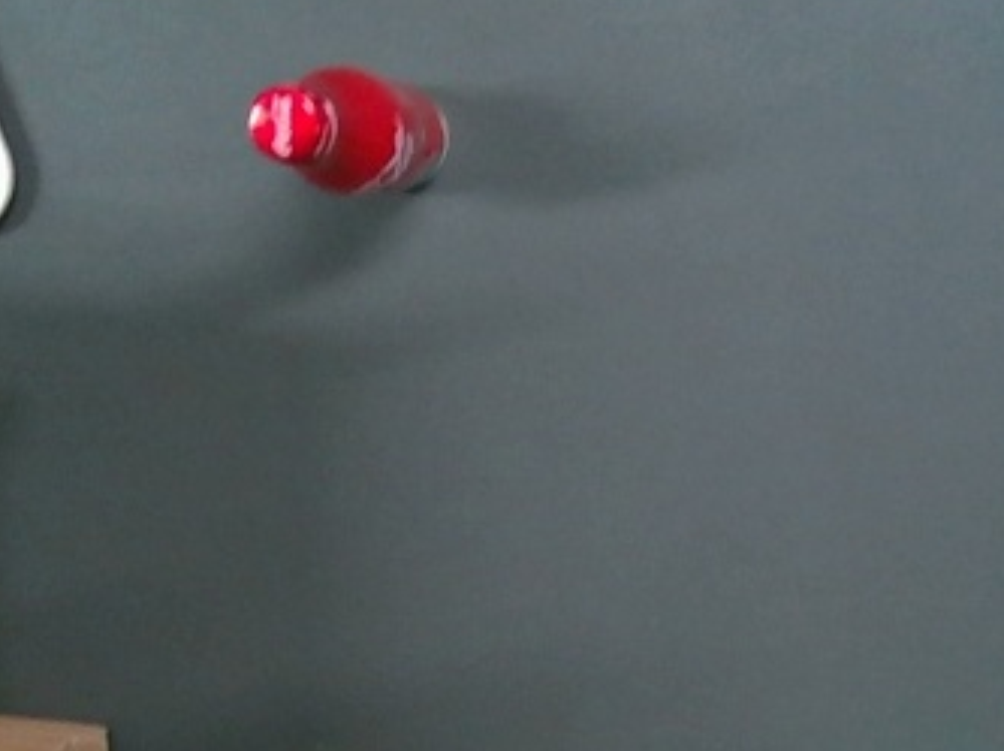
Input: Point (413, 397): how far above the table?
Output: around 0.0 inches
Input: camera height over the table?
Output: around 24.4 inches
